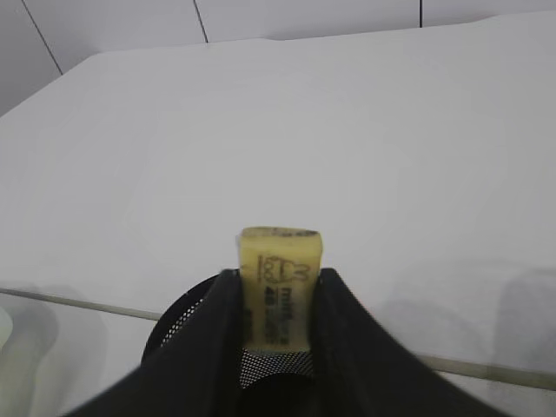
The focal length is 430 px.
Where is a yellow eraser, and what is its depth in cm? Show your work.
Position in the image: (281, 273)
Opposite edges: (280, 228), (280, 353)
Size in pixels = 353 − 228 = 125 px
Physical size ≈ 3.4 cm
Depth = focal length × physical size / size in pixels = 430 × 3.4 / 125 = 11.7 cm
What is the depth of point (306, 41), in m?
0.752
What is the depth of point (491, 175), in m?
0.381
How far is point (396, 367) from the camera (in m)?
0.072
